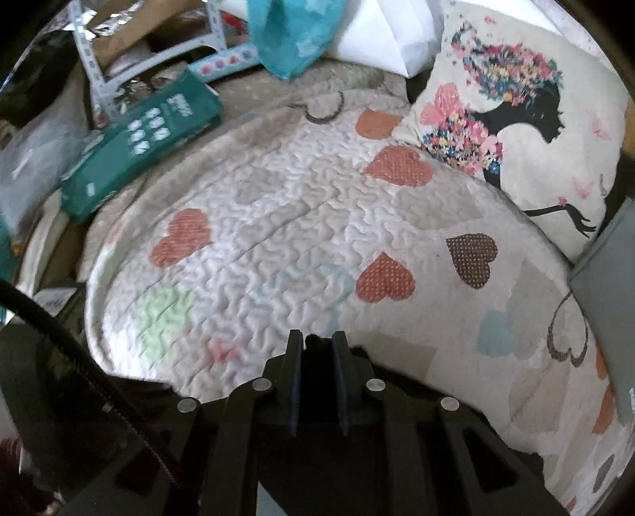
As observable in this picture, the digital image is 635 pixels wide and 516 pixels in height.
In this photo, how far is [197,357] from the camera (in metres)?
0.224

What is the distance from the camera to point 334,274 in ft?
0.862

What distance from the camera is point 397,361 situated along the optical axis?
219 mm

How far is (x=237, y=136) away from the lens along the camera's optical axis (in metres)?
0.315

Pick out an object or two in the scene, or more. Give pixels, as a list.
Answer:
- pants (316,373)
- printed pillow (516,131)

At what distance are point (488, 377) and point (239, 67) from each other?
2.158 ft

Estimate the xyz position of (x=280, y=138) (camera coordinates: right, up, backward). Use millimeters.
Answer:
(-54, 213, -348)

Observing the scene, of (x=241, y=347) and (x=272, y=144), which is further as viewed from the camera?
(x=272, y=144)

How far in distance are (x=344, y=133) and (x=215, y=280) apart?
0.303 metres

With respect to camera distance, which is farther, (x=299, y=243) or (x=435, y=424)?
(x=299, y=243)

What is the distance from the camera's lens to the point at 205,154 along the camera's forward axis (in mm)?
304

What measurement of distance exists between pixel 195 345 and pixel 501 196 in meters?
0.457

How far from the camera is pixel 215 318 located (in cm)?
24.3

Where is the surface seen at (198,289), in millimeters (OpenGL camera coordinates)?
(-133, -20, -259)

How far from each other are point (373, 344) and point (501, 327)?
0.523ft

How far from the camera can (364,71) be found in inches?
15.55

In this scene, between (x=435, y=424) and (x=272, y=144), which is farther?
(x=272, y=144)

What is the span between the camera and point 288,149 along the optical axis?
1.139 feet
